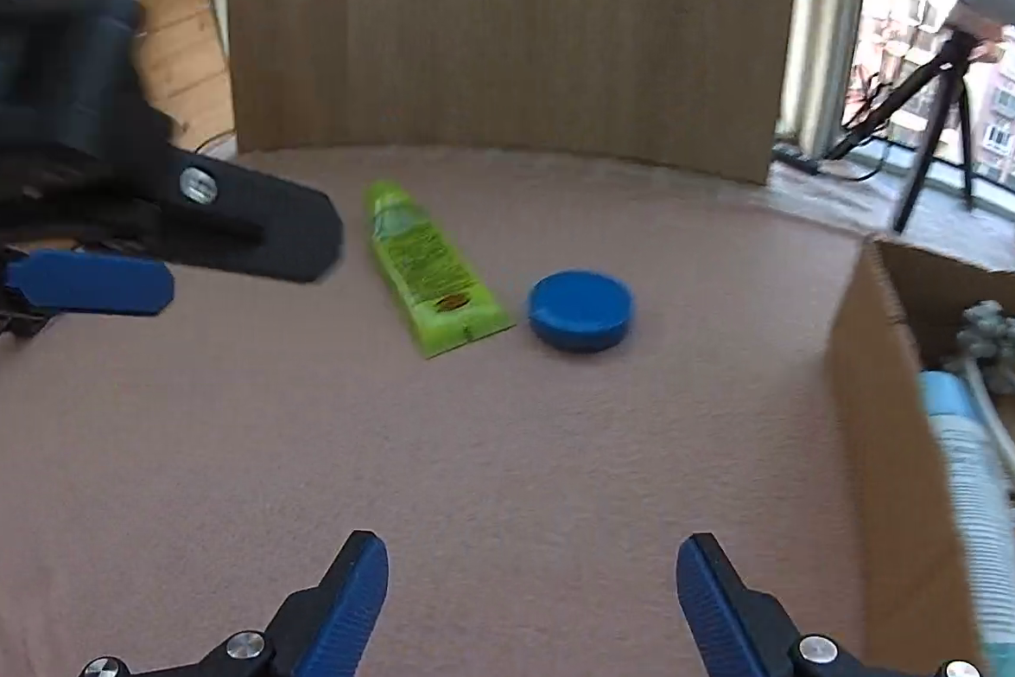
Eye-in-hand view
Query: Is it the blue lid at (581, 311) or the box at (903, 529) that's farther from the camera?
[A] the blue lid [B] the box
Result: A
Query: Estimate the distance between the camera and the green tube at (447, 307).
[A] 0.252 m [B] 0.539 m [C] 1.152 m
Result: A
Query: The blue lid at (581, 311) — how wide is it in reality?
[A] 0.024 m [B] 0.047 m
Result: B
